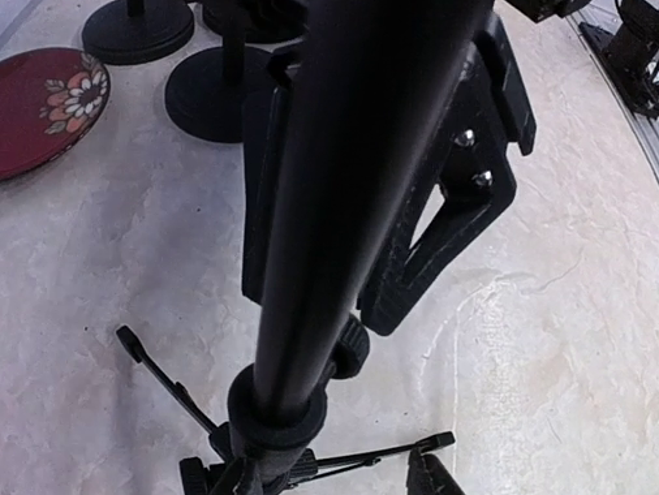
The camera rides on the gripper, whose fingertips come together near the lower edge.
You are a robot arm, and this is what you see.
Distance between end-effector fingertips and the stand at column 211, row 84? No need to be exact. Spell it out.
thirty-two centimetres
